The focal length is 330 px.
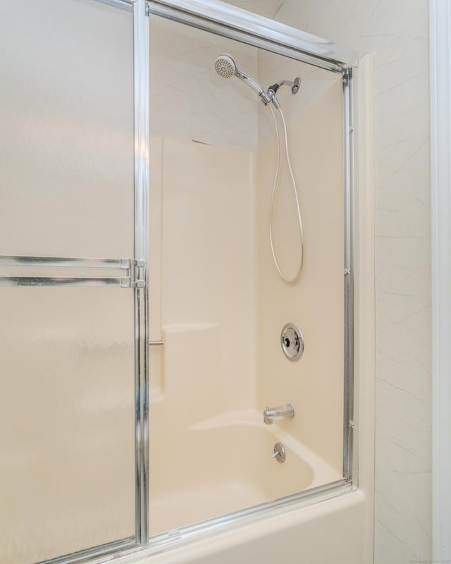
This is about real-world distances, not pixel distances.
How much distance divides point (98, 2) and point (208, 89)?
0.99 metres

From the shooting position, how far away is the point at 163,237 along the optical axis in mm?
1617

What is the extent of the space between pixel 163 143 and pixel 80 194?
3.13 ft

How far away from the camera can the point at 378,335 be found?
1.05 m

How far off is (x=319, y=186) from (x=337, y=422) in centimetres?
87

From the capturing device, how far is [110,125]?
0.81 meters

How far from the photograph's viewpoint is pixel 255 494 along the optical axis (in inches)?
60.9

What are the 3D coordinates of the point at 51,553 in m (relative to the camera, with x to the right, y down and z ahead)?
(-0.39, 0.61, 0.74)

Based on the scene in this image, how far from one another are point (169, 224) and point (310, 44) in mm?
928

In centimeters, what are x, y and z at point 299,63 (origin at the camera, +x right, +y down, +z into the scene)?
(33, -97, 147)

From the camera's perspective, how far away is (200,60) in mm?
1697

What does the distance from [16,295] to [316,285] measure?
100 cm

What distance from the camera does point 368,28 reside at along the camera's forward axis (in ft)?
3.52

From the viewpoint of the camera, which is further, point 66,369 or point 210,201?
point 210,201

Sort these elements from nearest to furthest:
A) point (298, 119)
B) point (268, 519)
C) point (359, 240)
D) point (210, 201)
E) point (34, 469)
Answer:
point (34, 469) < point (268, 519) < point (359, 240) < point (298, 119) < point (210, 201)

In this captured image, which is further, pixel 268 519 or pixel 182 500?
pixel 182 500

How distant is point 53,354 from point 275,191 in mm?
1214

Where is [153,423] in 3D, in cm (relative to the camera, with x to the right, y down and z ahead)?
(-34, 66, 155)

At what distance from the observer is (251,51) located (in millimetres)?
1811

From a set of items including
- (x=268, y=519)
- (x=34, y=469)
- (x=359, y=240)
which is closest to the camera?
(x=34, y=469)

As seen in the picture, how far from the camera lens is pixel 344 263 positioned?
113 centimetres

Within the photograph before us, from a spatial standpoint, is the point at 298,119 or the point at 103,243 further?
the point at 298,119

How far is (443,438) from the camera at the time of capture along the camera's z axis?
0.88m
